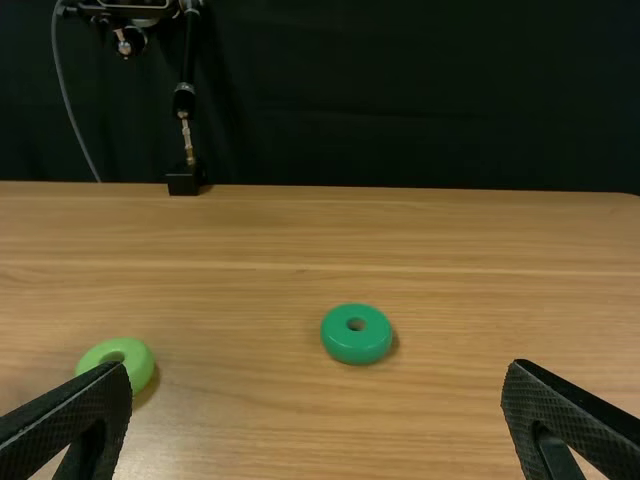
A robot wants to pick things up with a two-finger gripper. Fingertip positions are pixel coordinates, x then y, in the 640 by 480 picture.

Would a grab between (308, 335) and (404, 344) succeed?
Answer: Yes

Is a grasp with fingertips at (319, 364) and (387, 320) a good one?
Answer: Yes

